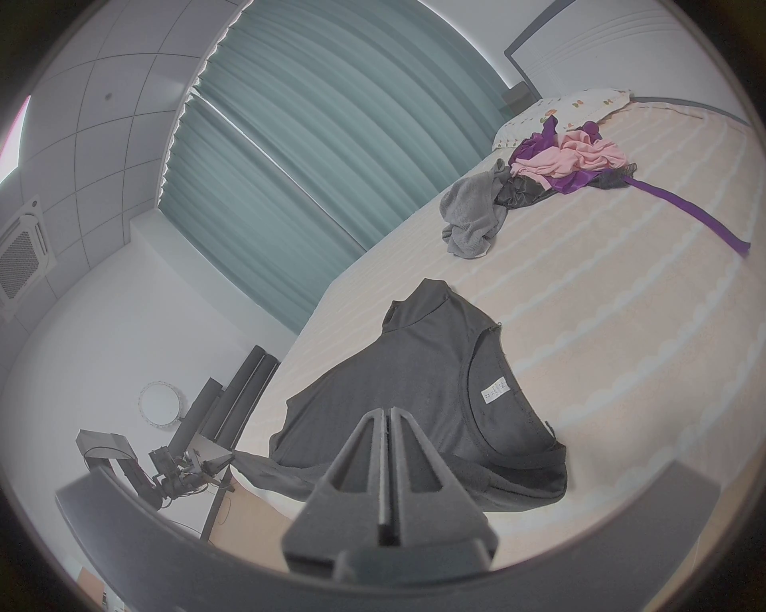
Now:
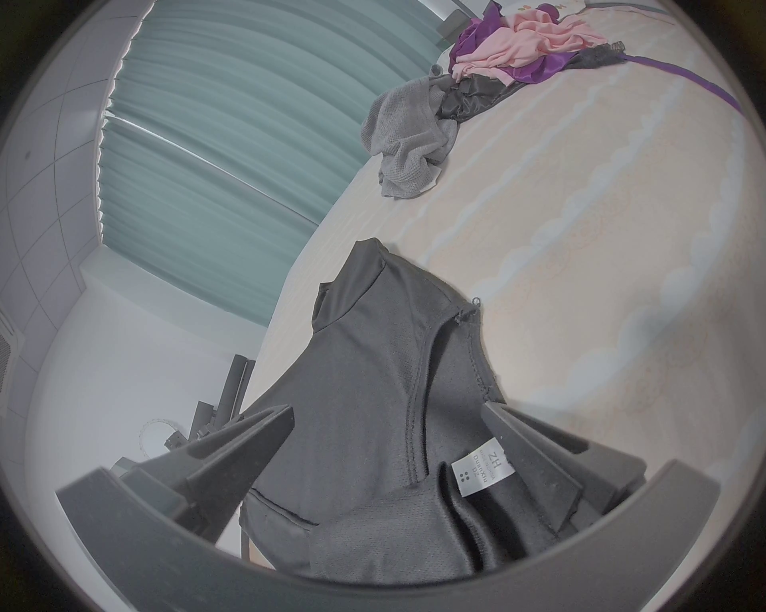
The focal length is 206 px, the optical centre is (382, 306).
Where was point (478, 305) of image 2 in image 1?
[500, 325]
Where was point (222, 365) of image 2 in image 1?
[238, 351]
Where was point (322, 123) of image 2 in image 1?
[390, 162]
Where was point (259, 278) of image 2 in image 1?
[298, 282]
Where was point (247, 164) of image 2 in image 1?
[317, 180]
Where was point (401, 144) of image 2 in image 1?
[470, 225]
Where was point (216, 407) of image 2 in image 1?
[225, 387]
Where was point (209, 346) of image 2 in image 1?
[234, 330]
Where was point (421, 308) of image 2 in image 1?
[472, 323]
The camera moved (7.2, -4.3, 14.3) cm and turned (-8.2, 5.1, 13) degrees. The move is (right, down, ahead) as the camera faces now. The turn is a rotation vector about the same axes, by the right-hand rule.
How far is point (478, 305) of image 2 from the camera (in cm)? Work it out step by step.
Same point in image 1: (500, 325)
Lens distortion: too large to triangulate
Depth by eye ≈ 12.3 cm
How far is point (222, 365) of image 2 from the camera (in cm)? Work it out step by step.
Same point in image 1: (238, 351)
Lens distortion: too large to triangulate
Depth by eye ≈ 190.7 cm
